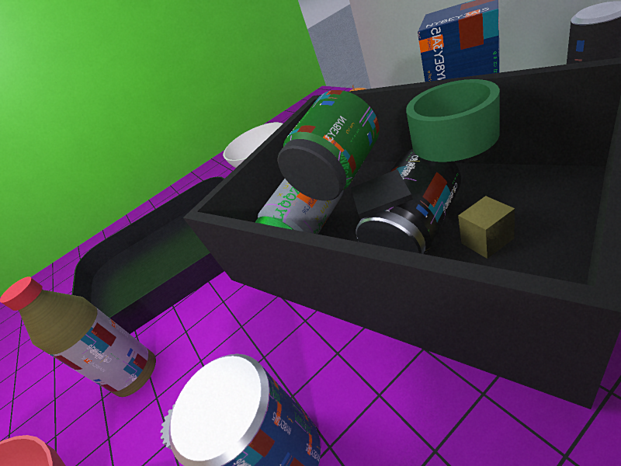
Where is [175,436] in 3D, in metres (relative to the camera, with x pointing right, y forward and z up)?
(-0.087, 0.222, -0.131)

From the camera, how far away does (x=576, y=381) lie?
0.232 meters

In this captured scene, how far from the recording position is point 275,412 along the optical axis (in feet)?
0.744

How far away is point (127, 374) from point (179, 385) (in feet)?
0.199

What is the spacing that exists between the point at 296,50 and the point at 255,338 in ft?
2.496

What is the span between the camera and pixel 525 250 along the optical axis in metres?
0.353

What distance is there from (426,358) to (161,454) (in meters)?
0.271

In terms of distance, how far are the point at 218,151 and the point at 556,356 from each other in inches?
31.52

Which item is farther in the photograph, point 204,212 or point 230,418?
point 204,212

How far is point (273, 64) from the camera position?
0.862 metres

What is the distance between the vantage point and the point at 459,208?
429 mm

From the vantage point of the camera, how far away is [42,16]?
600 millimetres

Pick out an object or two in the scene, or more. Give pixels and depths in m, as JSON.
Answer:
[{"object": "tray", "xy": [148, 263], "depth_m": 0.597}, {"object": "bottle", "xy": [81, 337], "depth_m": 0.347}, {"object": "block", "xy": [487, 226], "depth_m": 0.339}]

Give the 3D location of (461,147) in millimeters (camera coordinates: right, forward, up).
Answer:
(155, 355, 87)

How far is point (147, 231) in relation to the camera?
67.0cm

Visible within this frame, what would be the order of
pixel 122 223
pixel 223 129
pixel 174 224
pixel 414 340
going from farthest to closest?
pixel 223 129, pixel 122 223, pixel 174 224, pixel 414 340

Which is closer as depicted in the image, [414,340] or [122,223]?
[414,340]

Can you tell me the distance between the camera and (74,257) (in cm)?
72.6
